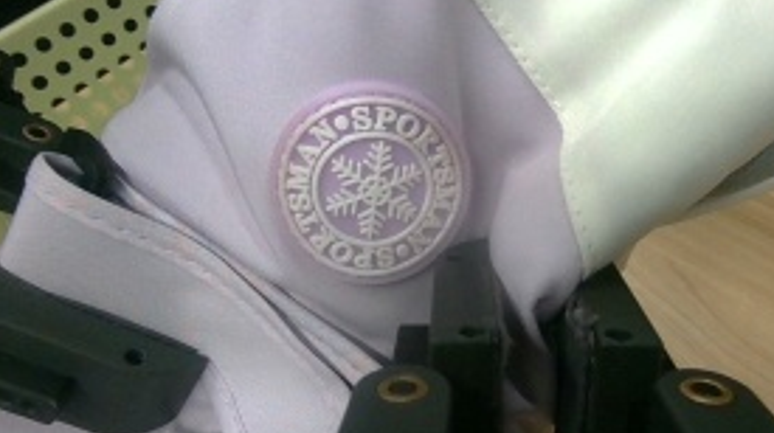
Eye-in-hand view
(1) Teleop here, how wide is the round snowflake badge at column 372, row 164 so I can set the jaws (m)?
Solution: 0.026 m
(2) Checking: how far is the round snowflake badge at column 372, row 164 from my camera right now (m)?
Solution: 0.085 m
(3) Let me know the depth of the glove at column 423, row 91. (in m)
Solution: 0.085 m
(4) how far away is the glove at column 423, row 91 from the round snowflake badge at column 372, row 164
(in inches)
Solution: 0.5 in
